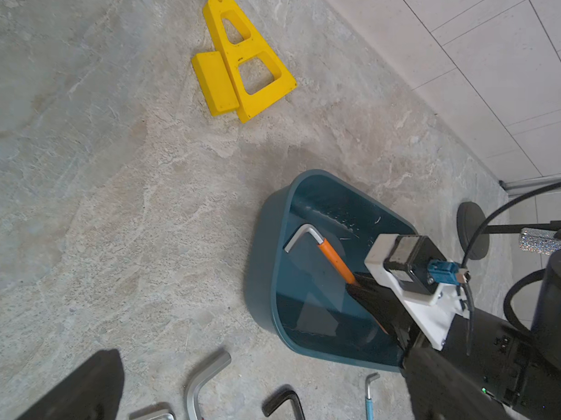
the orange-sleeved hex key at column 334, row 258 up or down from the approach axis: down
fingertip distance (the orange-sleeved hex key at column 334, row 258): 25.6 cm
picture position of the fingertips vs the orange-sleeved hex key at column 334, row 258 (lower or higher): lower
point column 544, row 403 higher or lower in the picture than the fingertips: lower
